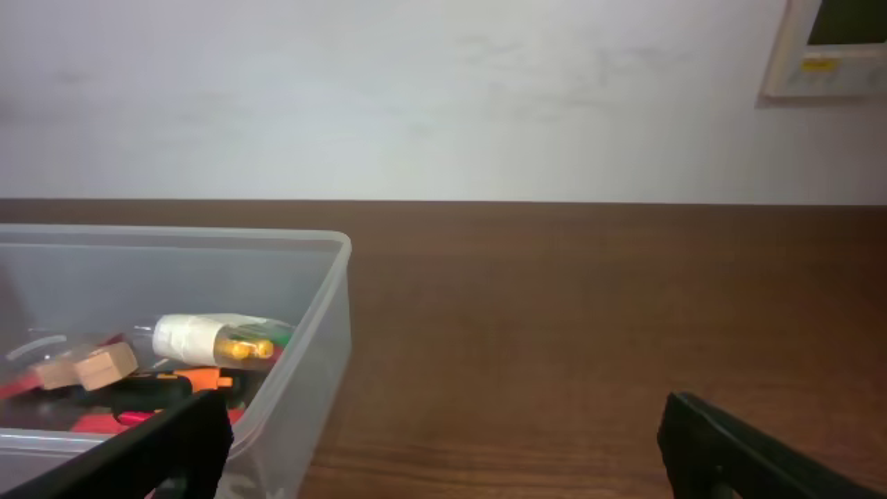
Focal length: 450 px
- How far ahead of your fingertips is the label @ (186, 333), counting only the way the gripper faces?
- 17.4 centimetres
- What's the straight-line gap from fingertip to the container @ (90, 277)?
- 39.1 centimetres
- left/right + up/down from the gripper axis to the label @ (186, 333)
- Left by 17.0 centimetres, down by 10.4 centimetres
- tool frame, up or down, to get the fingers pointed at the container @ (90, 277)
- Down
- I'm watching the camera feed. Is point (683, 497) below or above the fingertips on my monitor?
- Below
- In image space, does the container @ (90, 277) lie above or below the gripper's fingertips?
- Above
